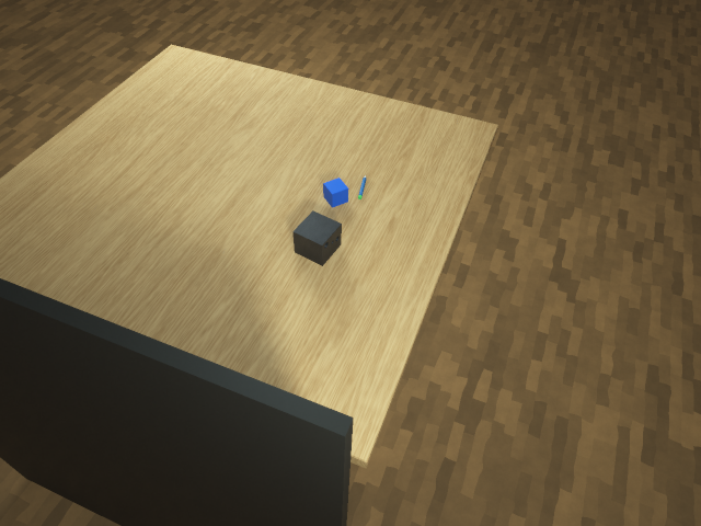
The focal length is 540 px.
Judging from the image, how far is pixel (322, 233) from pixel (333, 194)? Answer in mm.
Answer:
151
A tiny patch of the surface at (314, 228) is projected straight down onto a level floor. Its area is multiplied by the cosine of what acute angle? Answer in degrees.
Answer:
0
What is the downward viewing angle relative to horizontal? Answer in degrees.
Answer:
49
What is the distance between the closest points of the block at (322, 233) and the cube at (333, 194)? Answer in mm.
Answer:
86
